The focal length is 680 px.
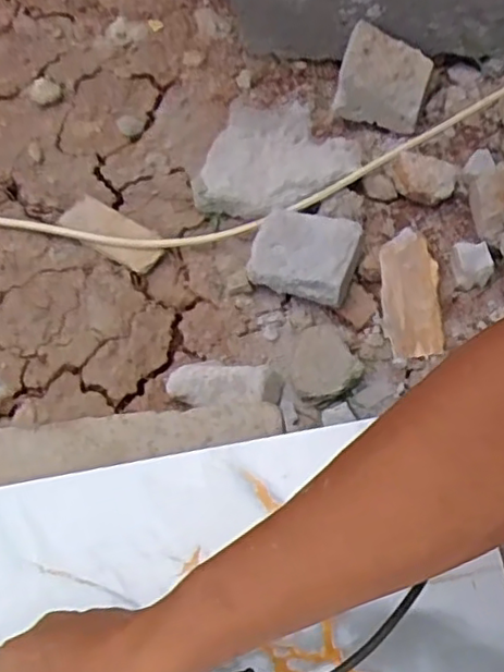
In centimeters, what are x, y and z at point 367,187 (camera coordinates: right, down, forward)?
(13.1, -16.0, 76.4)

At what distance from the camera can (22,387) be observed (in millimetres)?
692

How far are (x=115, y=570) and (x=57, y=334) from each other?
11.62 inches

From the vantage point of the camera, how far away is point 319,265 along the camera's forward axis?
2.240ft

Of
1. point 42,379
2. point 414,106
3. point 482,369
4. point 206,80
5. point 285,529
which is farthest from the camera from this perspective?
point 206,80

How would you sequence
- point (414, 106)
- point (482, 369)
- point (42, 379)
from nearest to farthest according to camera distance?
point (482, 369) → point (42, 379) → point (414, 106)

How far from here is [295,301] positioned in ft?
2.372

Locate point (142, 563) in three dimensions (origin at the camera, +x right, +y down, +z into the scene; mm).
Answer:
(-74, 160, 479)

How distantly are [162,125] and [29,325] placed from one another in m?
0.304

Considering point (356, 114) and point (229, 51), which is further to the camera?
point (229, 51)

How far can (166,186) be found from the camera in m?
0.813

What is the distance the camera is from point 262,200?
29.68 inches

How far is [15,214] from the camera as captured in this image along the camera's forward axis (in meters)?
0.798

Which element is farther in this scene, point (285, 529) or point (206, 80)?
point (206, 80)

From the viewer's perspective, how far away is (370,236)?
740mm

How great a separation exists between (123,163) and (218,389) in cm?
32.8

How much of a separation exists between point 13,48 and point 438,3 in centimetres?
51.7

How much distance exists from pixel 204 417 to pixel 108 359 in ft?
0.594

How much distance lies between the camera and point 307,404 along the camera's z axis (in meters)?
0.656

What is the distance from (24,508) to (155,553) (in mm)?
103

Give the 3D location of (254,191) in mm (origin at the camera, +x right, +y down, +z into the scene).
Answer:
(8, -149, 754)

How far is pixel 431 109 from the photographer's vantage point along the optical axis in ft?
2.753
